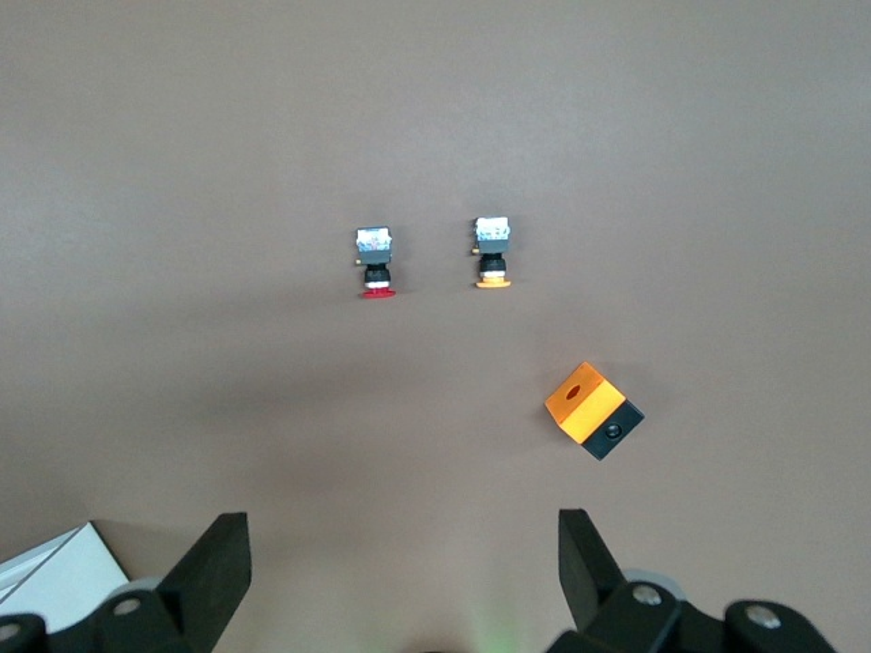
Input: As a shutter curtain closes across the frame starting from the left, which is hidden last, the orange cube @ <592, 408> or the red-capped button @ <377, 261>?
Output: The orange cube
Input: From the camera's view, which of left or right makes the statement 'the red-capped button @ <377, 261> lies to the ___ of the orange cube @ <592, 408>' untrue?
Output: Right
